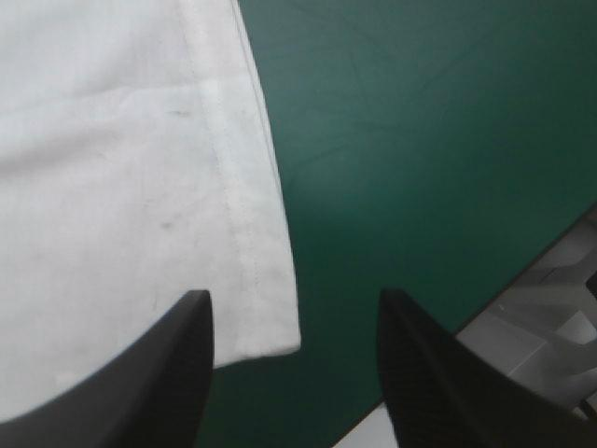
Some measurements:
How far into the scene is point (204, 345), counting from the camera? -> 10.8 cm
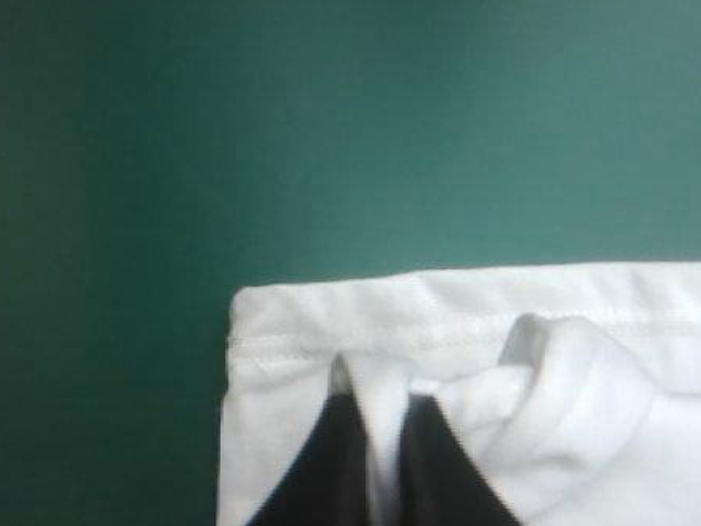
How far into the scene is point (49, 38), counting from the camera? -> 25.2 cm
